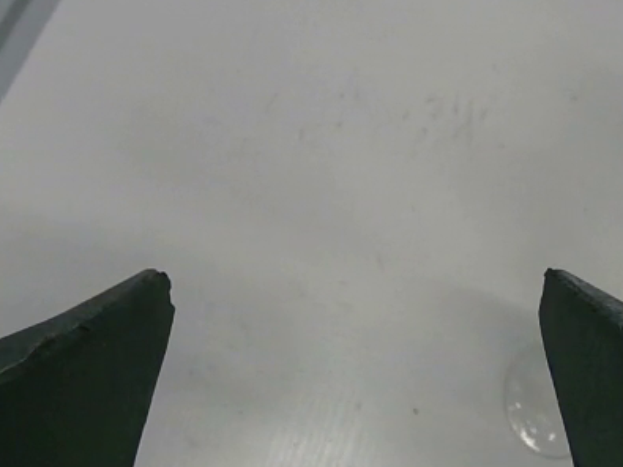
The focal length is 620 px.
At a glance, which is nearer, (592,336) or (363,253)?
(592,336)

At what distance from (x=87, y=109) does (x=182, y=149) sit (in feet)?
0.196

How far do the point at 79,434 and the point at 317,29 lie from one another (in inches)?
14.10

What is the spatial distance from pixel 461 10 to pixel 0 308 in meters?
0.357

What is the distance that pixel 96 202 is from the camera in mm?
364

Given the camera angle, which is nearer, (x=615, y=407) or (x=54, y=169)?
(x=615, y=407)

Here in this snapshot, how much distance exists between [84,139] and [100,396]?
0.945 feet

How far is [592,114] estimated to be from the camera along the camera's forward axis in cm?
44.3

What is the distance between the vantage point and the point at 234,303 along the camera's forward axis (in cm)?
36.5

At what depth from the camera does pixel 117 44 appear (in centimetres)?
38.8

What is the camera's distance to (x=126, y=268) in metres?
0.358

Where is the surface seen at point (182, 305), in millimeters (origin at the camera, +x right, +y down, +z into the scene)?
(-73, 40, 359)

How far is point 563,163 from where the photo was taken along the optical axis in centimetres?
42.8

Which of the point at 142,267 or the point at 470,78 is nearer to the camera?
the point at 142,267

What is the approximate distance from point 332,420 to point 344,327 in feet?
0.176

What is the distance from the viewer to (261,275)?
371 mm

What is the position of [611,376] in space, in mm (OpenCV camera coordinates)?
(51, 25, 103)

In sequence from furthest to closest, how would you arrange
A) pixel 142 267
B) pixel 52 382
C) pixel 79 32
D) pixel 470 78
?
pixel 470 78, pixel 79 32, pixel 142 267, pixel 52 382

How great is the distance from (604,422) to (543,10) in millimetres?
425

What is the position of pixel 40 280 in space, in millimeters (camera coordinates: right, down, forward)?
(-147, 25, 349)

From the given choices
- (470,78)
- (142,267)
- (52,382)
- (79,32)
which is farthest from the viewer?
(470,78)

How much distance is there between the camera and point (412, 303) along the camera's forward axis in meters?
0.384

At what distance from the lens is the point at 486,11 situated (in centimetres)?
44.6
